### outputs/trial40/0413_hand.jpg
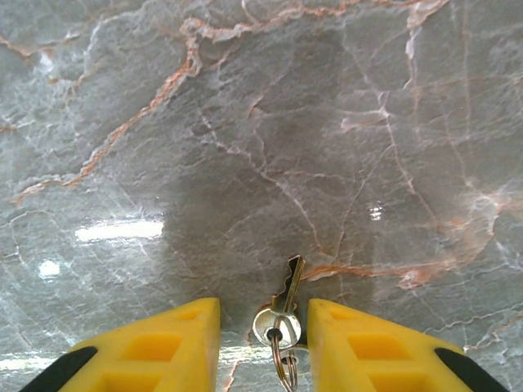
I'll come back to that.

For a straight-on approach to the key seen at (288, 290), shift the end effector 0.006 meters to the right and 0.009 meters up.
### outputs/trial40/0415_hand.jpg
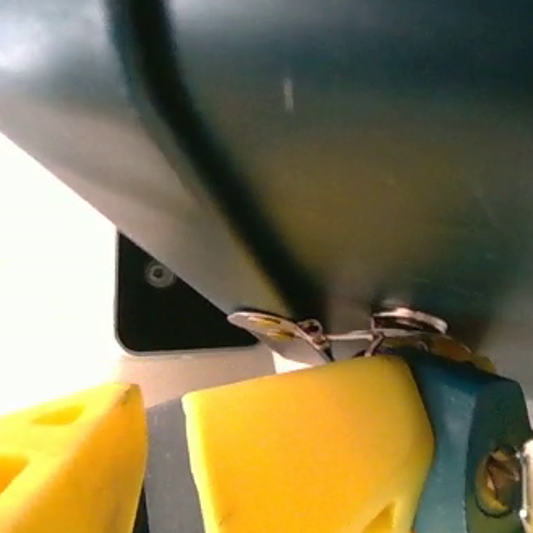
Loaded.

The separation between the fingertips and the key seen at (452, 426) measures 0.018 meters.
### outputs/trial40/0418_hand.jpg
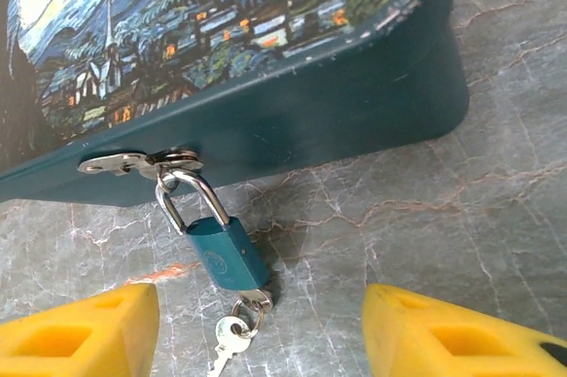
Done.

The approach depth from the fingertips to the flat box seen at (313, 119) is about 0.016 meters.
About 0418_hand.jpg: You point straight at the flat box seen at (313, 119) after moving 0.012 meters to the right and 0.042 meters up.
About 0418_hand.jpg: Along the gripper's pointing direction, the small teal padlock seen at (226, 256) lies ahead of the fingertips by 0.031 meters.
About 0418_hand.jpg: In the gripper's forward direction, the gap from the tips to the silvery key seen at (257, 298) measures 0.035 meters.
